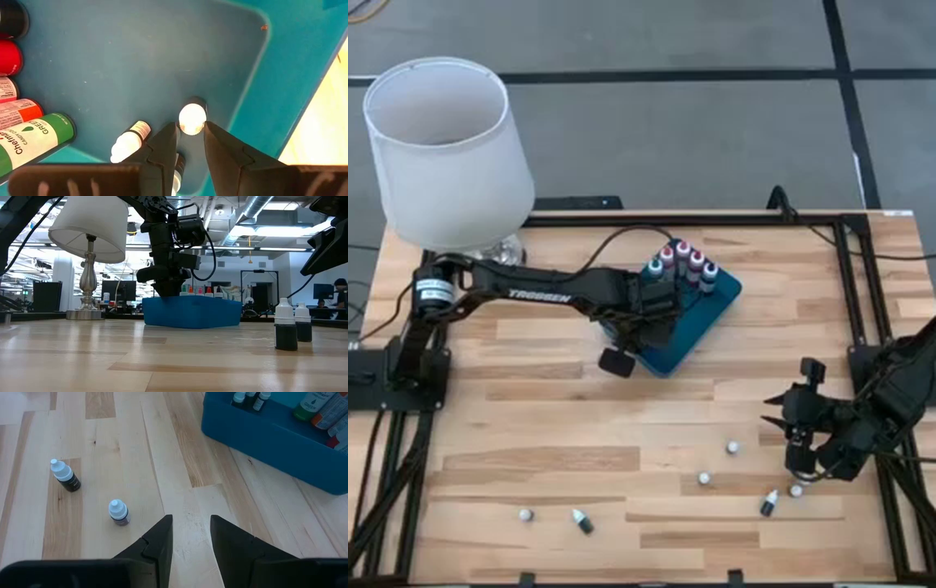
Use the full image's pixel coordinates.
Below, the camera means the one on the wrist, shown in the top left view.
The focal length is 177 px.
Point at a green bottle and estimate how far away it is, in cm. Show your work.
Pixel: (33, 143)
Endpoints: (22, 122), (39, 155)
Apparent span = √((39 - 22)² + (155 - 122)²) = 37 px
Physical span ≈ 2.9 cm
Depth = focal length · physical span / apparent span = 177 · 2.9 / 37 = 13.9 cm
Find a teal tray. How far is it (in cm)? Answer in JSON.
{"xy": [162, 49], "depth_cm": 14.0}
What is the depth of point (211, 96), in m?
0.140
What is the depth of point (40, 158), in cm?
13.7
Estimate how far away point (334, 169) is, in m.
0.035
